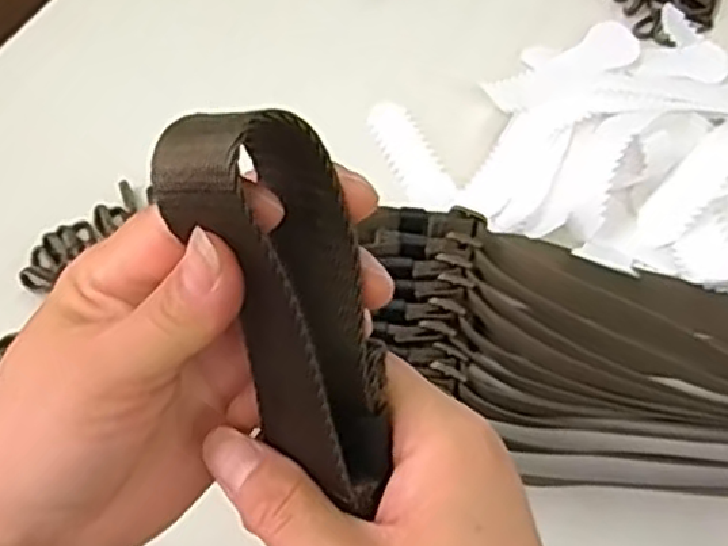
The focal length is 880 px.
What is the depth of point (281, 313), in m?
0.213
